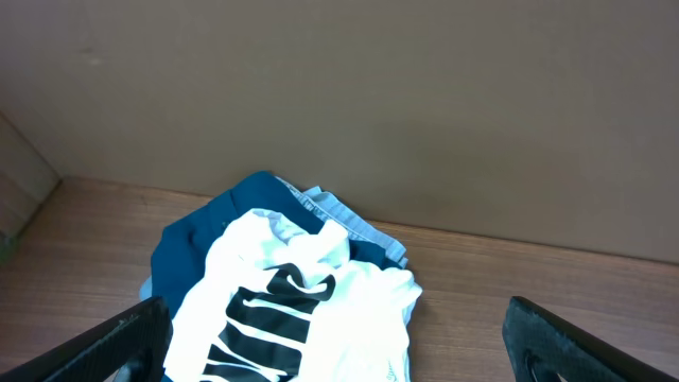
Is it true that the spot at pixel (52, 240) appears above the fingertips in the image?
yes
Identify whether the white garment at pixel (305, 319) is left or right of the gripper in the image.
left
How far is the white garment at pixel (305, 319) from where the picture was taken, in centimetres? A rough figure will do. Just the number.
33
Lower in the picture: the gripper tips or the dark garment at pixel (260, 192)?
the gripper tips
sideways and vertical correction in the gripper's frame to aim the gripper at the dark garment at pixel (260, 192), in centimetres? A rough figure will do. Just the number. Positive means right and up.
[-10, -11]
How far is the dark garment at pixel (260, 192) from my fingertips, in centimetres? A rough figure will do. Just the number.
34
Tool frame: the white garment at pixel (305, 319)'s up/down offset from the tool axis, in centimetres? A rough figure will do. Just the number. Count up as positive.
-18
